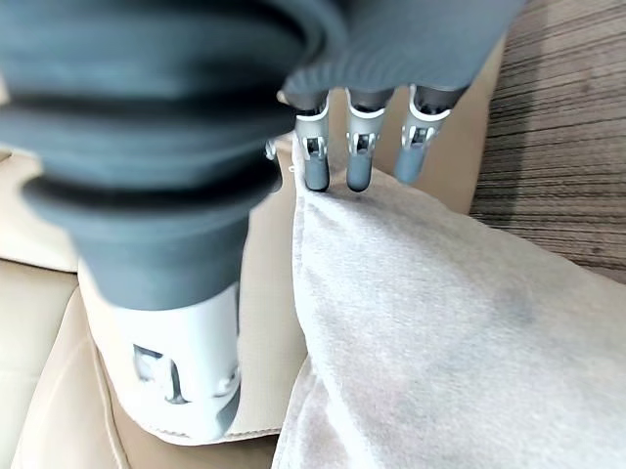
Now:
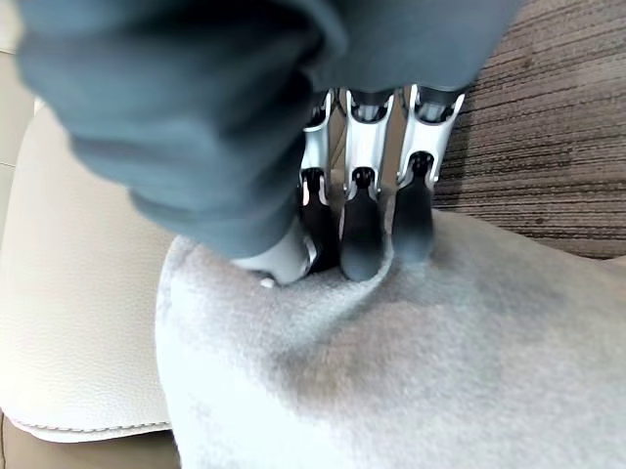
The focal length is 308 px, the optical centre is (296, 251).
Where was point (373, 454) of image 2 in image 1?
out of view
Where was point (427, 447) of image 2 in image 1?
out of view
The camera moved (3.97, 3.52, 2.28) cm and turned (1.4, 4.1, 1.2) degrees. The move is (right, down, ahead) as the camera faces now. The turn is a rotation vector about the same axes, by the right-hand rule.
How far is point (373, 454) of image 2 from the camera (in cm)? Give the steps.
In image 1: out of view, so can't triangulate
Depth ≈ 9.2 cm
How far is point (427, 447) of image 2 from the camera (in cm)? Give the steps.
In image 1: out of view, so can't triangulate
Depth ≈ 9.3 cm
